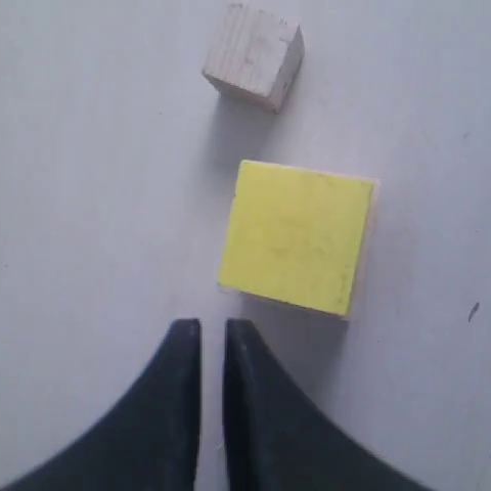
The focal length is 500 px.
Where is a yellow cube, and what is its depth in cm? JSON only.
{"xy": [299, 220], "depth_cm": 22.4}
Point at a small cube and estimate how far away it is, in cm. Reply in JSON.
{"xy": [258, 46], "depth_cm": 32.1}
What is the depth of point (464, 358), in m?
0.333
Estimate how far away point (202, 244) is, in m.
0.381
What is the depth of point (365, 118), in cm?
35.2
